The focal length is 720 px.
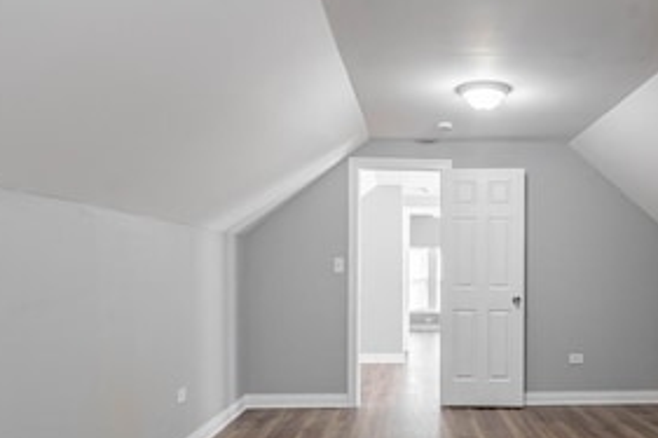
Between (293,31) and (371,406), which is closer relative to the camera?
(293,31)

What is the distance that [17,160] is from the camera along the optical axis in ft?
8.21

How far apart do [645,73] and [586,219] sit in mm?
2198

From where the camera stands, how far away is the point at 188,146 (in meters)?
3.44

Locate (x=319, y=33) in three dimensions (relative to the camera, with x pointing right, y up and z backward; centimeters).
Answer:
(-2, 83, -341)

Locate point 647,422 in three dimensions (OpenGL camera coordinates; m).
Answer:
(2.37, -1.52, -4.98)

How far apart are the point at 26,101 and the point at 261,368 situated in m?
4.12

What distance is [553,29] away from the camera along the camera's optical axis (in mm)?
3335

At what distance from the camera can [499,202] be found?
5988mm

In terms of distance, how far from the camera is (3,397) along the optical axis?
2557mm

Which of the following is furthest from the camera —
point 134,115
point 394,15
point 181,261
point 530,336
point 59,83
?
point 530,336

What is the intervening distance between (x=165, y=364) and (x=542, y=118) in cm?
311

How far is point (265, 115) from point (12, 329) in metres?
1.65

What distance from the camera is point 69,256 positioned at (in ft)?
10.0

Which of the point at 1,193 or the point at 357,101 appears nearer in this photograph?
the point at 1,193

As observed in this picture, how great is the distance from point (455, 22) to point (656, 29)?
94 centimetres

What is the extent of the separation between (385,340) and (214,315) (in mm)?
4447

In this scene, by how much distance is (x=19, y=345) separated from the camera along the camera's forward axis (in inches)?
105

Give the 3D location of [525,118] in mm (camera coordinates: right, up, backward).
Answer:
(1464, 744, -5236)

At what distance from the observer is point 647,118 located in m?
4.52

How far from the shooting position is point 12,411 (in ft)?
8.57

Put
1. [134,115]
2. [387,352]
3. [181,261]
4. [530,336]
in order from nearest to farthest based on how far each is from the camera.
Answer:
1. [134,115]
2. [181,261]
3. [530,336]
4. [387,352]

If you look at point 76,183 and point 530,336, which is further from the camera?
point 530,336
